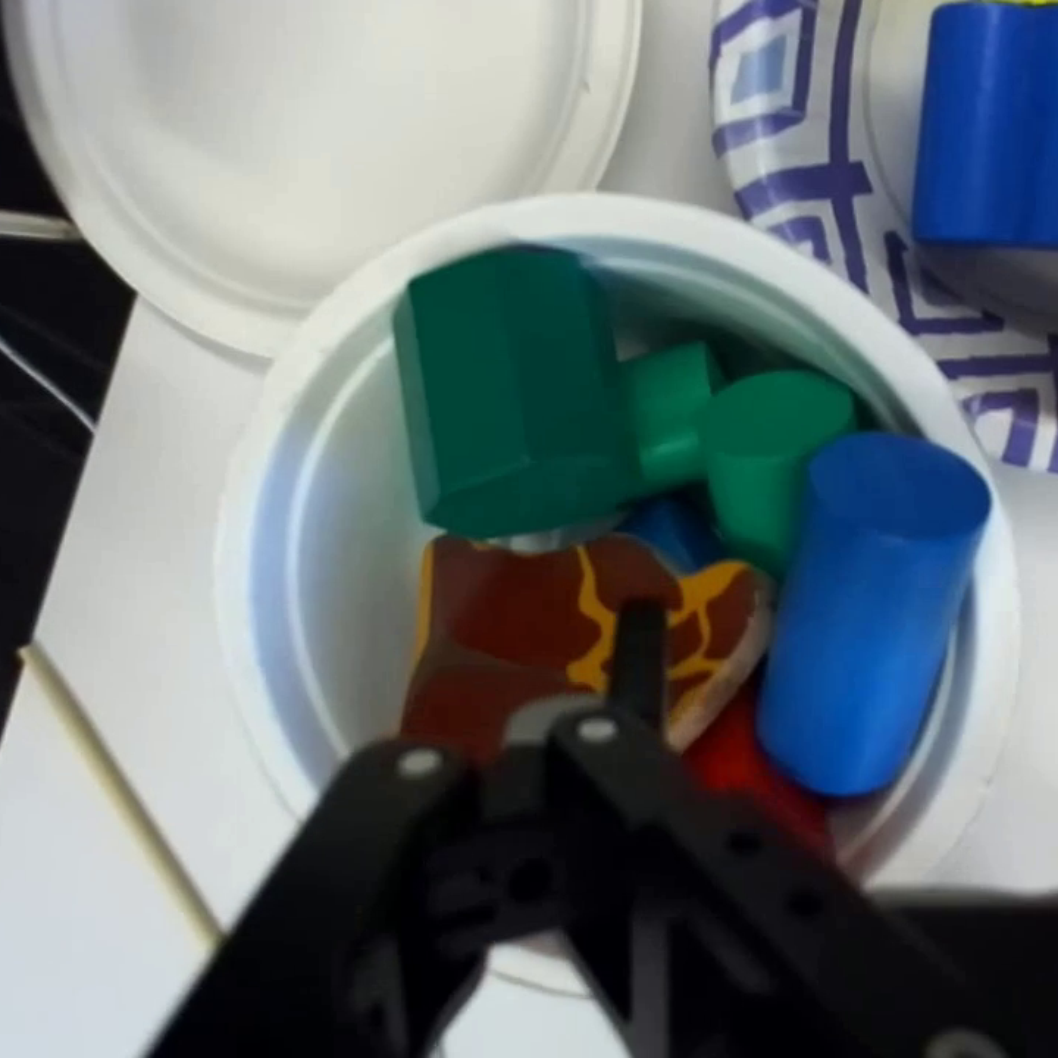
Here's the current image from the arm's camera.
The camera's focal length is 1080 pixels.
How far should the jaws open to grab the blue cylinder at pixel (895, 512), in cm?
~2.9 centimeters
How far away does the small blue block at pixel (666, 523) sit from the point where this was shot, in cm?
~22.0 centimeters
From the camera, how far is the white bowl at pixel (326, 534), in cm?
~23.0 centimeters
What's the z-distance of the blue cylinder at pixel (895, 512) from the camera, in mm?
~167 millimeters
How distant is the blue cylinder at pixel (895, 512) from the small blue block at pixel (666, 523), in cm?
~6.4 centimeters
